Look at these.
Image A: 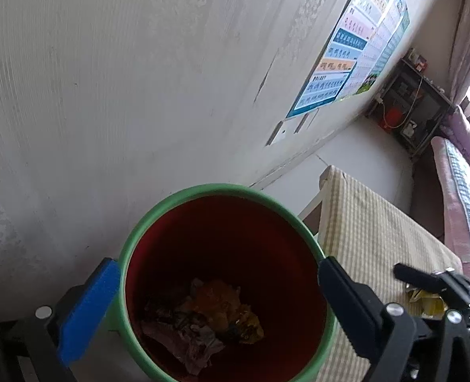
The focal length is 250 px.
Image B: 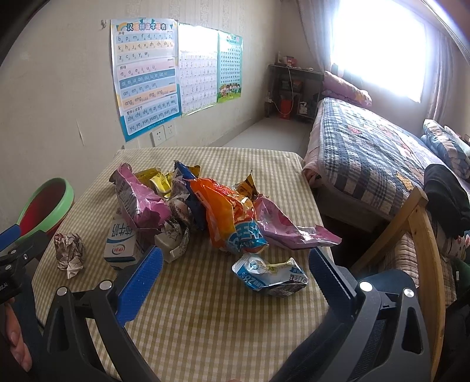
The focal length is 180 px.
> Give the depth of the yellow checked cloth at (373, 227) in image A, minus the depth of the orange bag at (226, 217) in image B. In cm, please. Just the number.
18
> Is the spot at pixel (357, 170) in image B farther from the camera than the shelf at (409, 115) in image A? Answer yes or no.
No.
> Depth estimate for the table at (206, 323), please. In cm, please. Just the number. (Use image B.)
17
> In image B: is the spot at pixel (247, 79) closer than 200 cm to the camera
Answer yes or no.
Yes.
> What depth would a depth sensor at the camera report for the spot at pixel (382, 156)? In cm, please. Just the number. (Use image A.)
169
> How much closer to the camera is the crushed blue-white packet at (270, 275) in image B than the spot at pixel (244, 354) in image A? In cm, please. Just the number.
13
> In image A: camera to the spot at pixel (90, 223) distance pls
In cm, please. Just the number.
33
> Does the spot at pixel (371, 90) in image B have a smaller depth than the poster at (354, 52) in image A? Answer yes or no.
No.
